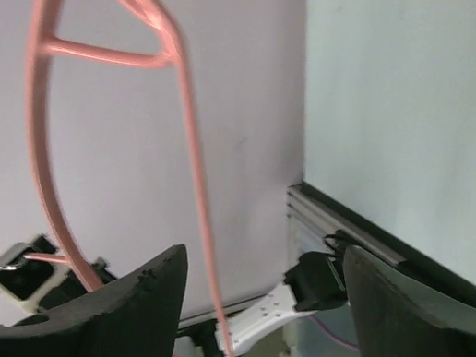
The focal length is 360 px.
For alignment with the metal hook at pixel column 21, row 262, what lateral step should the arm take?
I need to move sideways to line up with the metal hook at pixel column 21, row 262, and the move is 23.5 centimeters to the left.
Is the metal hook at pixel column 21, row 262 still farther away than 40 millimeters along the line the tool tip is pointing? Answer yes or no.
yes
